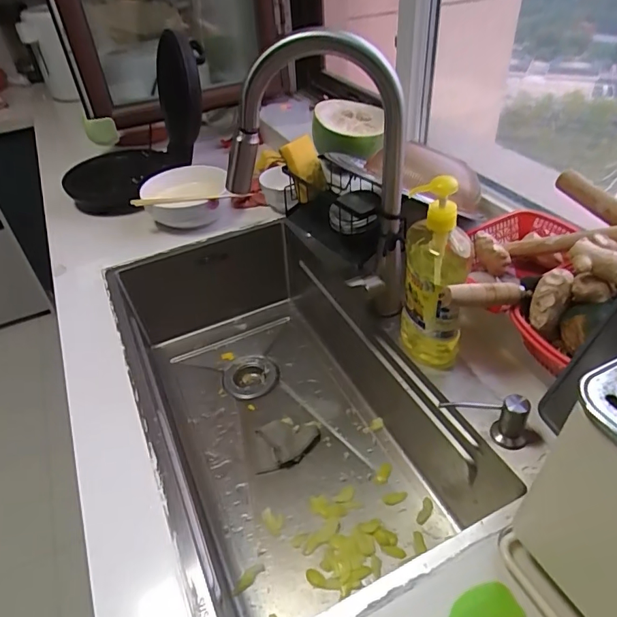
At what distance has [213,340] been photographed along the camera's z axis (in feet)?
3.579

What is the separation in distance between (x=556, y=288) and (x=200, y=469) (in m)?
0.631

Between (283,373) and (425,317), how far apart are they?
0.429 meters

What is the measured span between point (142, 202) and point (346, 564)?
30.74 inches

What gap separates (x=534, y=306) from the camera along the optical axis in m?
0.585

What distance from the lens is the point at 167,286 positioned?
1.030 m

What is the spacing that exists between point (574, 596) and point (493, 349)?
0.370 metres

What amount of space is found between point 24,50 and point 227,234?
173.8 cm

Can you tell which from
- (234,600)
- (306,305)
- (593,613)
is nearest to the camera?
(593,613)

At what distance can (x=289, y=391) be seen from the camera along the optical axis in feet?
3.189

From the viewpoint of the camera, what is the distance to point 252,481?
2.673 ft

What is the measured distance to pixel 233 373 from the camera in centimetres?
101.5

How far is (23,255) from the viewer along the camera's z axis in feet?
6.611

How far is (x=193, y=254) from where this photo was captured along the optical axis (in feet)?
3.273

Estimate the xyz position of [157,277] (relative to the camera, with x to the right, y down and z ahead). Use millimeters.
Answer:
(-319, -66, 1013)

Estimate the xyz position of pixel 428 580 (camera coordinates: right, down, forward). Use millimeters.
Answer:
(122, 276, 487)

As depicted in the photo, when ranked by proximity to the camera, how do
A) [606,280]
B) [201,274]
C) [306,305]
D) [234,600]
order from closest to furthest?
[606,280] < [234,600] < [201,274] < [306,305]

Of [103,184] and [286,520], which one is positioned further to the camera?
[103,184]

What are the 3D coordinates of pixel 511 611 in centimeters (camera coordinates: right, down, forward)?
(19.1, 28.5, 45.0)

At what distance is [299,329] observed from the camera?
42.81 inches

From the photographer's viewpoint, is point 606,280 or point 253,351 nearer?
point 606,280

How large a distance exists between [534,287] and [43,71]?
2200mm
